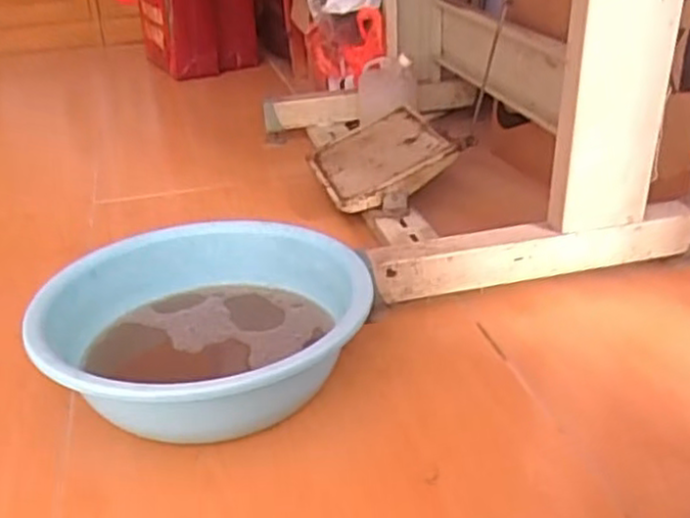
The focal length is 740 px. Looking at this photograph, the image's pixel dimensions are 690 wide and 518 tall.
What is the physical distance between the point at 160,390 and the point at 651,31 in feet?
2.163

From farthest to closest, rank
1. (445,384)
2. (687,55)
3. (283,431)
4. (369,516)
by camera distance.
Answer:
(687,55) → (445,384) → (283,431) → (369,516)

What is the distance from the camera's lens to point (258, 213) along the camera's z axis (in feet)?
4.443

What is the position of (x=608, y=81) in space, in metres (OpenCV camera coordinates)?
(0.299, -0.200, 0.868)

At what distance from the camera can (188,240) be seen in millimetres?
947

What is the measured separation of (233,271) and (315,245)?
0.120m

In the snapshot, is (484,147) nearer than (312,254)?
No

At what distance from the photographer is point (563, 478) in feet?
2.281

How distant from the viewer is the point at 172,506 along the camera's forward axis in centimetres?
66.4

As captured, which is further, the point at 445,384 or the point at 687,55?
the point at 687,55

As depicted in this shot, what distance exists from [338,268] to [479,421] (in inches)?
9.51

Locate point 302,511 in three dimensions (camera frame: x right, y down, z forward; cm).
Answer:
(-3.9, 23.0, 66.0)

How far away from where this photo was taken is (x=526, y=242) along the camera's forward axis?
37.36 inches

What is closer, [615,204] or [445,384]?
[445,384]

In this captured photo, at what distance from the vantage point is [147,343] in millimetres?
846

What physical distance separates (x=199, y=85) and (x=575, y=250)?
4.615 feet

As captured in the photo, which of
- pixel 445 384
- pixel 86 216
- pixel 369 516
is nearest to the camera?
pixel 369 516

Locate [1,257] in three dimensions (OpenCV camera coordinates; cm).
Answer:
(-52.4, -0.2, 112.5)

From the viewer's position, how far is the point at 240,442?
73.9cm

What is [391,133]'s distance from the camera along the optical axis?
4.338 feet

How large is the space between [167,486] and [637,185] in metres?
0.672

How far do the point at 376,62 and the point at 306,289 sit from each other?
72.0 cm

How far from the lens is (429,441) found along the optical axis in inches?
29.39
